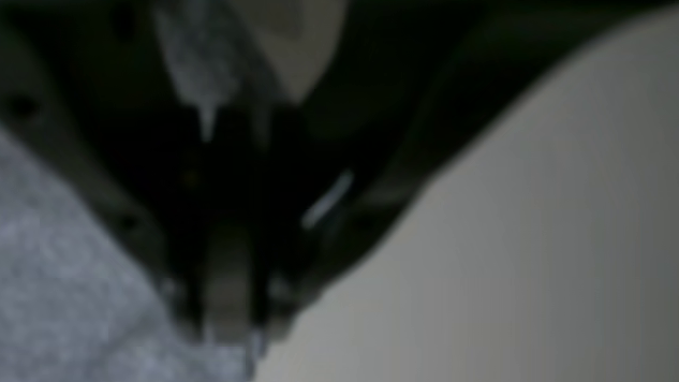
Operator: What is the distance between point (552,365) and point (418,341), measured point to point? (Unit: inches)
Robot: 2.2
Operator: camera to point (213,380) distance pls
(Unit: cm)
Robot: 21.3
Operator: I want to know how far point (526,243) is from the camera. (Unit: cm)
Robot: 24.1
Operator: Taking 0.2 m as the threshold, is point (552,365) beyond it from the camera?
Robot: yes
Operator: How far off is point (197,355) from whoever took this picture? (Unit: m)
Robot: 0.210
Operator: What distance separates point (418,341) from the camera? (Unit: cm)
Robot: 23.4
